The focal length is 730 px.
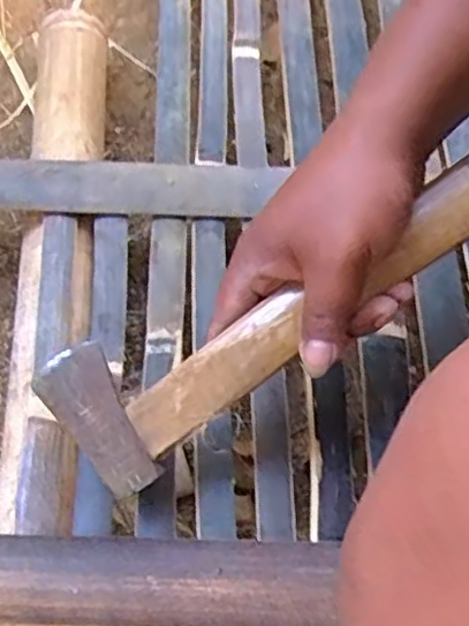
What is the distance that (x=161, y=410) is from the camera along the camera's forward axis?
406 mm

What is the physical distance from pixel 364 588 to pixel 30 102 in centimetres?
57.6

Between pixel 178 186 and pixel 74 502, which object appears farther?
pixel 178 186

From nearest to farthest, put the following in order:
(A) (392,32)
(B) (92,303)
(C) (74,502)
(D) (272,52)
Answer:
1. (A) (392,32)
2. (C) (74,502)
3. (B) (92,303)
4. (D) (272,52)

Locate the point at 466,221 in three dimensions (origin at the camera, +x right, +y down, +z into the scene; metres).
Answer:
(0.117, -0.045, 0.401)

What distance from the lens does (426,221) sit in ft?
1.319

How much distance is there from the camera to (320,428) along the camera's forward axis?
0.469 meters

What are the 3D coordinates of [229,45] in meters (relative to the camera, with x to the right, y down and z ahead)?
(-0.006, -0.222, 0.654)

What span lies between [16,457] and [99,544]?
0.088 m

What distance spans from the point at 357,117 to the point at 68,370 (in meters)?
0.200

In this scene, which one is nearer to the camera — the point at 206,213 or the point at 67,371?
the point at 67,371

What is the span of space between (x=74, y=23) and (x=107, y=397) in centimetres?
38.4

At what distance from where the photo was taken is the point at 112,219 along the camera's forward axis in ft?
1.760

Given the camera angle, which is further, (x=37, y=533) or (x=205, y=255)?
(x=205, y=255)

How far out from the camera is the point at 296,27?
67.2 centimetres

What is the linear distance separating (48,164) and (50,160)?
0.010 meters

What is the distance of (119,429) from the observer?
40.4cm

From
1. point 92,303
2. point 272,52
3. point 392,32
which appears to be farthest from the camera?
point 272,52

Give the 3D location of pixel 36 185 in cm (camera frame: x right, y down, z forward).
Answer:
(-14.5, -9.2, 53.9)

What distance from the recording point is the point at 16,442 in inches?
18.02

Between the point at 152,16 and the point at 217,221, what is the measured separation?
0.300m

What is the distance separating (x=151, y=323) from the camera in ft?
1.617

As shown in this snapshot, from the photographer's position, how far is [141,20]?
0.741m
